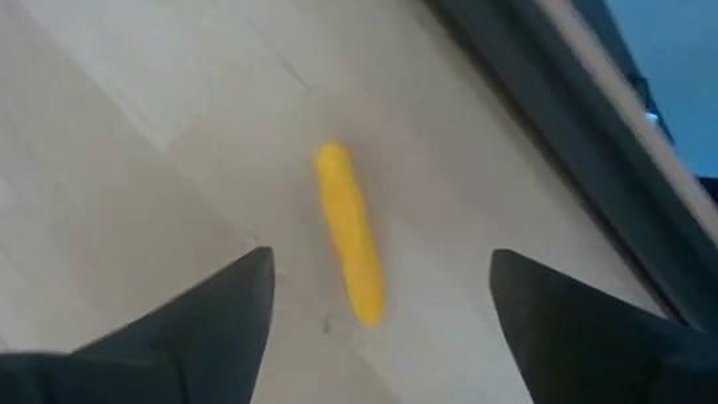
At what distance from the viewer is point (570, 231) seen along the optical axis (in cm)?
16.5

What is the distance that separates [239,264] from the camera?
9.3cm

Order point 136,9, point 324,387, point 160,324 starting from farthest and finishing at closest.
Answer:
point 324,387 → point 136,9 → point 160,324

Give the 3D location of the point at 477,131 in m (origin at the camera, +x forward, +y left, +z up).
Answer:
(0.157, -0.042, 0.025)

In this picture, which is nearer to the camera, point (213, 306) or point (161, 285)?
point (213, 306)

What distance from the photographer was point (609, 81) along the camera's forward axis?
149 mm

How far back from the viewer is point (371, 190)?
0.512 feet

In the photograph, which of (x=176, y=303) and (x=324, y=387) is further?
(x=324, y=387)

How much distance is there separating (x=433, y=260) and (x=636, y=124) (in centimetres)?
8.4

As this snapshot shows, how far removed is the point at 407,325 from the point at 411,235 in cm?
3.5

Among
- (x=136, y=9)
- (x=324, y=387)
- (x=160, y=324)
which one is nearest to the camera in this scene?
(x=160, y=324)

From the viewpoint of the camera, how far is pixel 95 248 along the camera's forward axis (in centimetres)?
15.1

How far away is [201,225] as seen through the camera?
15.3cm

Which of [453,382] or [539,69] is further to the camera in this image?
[453,382]

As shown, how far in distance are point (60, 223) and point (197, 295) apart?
4.21 inches

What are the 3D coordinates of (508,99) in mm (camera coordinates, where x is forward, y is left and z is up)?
(155, -53, 36)

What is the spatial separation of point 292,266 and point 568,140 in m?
0.11

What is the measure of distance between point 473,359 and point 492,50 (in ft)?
0.38

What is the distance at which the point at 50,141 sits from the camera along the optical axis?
14.5 cm

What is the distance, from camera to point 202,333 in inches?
2.59

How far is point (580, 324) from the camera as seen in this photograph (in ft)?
0.24

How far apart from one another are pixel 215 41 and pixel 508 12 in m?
0.10

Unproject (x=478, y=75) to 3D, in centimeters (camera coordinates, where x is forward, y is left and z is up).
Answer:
(15.3, -4.2, 4.4)
